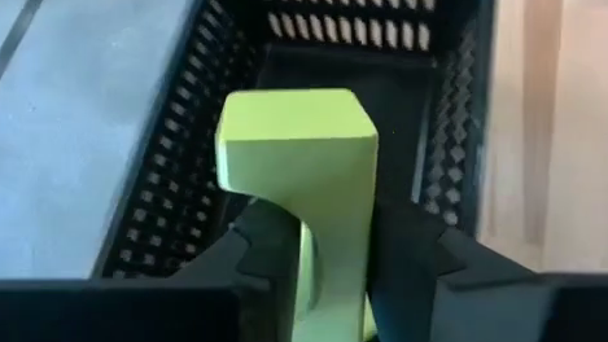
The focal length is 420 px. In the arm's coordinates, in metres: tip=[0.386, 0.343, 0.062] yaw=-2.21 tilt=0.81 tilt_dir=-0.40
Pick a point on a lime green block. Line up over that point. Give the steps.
Lime green block: pixel (302, 163)
Where the gripper would land: (331, 194)
Offset right in the picture ≈ 0.001 m
Offset up in the picture ≈ -0.004 m
Picture right, in the arm's axes = (cos(yaw), sin(yaw)) = (cos(-2.21), sin(-2.21)) = (-0.597, -0.803)
Picture up, in the arm's axes = (-sin(yaw), cos(yaw)) = (0.803, -0.597)
Move = offset right × picture right + offset up × picture up = 0.001 × (-0.597, -0.803) + (-0.004) × (0.803, -0.597) = (-0.004, 0.002) m
Target = tip + move = (0.386, 0.343) + (-0.004, 0.002) = (0.382, 0.345) m
Distance to move = √((-0.004)² + 0.002²) = 0.004 m
Already lined up (within 0.02 m)? 0.004 < 0.02, so yes
